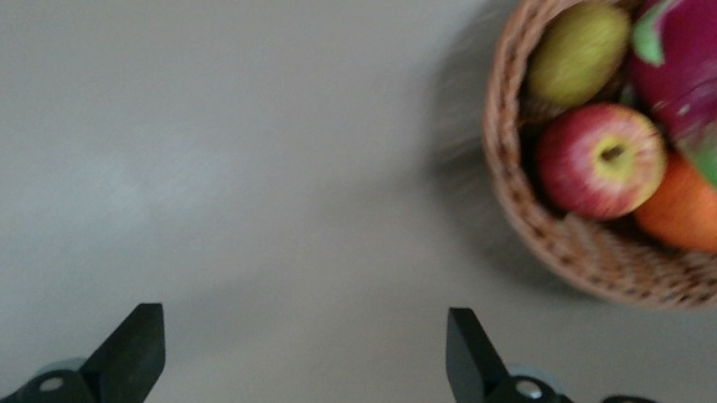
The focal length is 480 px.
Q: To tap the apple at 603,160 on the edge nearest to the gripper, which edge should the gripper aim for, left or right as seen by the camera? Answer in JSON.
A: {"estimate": "left"}
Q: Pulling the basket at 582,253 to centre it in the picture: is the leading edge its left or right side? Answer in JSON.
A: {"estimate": "left"}
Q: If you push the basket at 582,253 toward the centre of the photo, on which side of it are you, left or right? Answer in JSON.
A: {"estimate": "right"}
